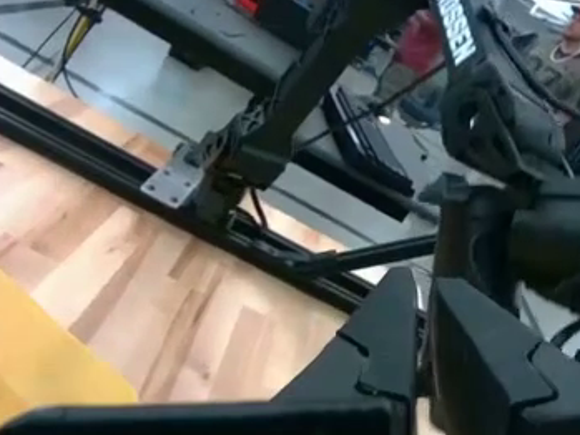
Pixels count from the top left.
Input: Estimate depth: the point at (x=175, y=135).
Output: 2920 millimeters
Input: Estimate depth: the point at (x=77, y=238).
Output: 588 millimeters
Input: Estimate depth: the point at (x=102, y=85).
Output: 2973 millimeters
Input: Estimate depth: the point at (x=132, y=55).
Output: 3493 millimeters
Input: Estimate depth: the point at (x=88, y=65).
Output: 3081 millimeters
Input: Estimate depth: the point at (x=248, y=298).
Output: 642 millimeters
